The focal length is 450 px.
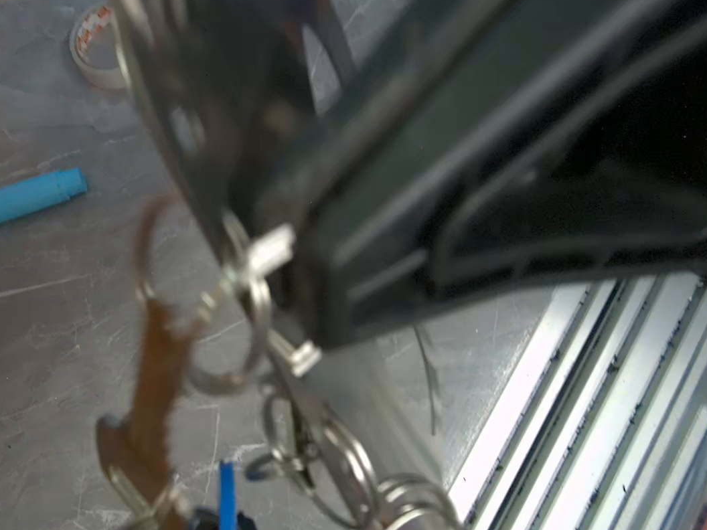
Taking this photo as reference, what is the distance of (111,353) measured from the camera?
1.283 ft

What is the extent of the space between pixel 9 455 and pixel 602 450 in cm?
52.6

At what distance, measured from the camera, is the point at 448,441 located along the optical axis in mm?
419

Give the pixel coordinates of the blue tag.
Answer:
[227,504]

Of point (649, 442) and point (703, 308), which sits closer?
point (649, 442)

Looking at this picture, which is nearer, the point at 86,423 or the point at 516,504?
the point at 86,423

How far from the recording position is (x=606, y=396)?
45.3 centimetres

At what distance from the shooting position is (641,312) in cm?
48.2

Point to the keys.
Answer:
(149, 407)

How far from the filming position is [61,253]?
1.340 feet

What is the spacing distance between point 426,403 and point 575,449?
4.83 inches

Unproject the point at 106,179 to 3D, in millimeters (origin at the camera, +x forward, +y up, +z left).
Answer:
(437, 87, 263)

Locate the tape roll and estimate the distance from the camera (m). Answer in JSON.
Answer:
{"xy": [94, 49], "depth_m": 0.473}

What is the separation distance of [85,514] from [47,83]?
1.443 ft

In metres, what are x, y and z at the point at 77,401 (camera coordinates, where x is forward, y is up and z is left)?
(0.374, -0.122, 0.261)

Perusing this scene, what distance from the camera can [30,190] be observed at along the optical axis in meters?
0.394

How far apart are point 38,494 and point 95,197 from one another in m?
0.282

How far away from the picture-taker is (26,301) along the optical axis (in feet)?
1.281

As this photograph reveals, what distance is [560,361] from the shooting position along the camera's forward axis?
18.04 inches

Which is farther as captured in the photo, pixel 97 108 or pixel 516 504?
pixel 97 108
